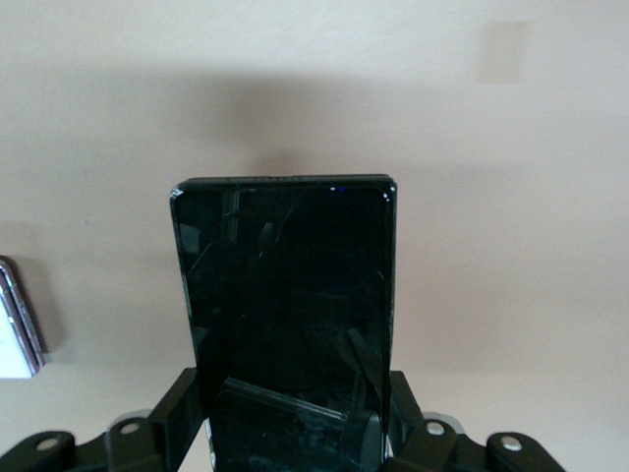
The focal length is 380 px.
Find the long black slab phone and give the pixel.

x=287, y=306

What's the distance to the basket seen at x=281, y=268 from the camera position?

I can't spot any basket.

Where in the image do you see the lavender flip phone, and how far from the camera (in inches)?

x=18, y=319, 9.5 in

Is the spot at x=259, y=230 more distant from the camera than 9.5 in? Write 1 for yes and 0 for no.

0

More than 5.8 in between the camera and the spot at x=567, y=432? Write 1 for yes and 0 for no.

1

